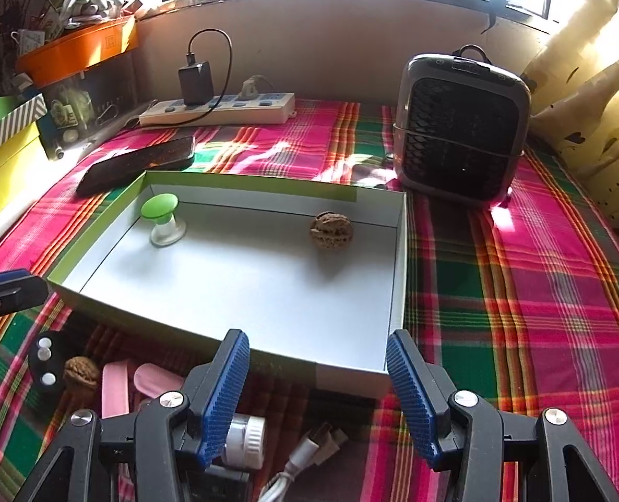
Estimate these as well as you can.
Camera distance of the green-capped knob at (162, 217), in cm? ~23.5 cm.
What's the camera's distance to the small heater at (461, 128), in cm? ~23.1 cm.
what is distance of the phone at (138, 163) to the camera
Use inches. ~13.6 in.
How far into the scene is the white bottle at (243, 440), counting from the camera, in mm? ~123 mm.
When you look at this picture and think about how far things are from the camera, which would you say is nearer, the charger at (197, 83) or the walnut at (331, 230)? The walnut.
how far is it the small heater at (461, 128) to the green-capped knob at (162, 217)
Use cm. ~25.3 cm.
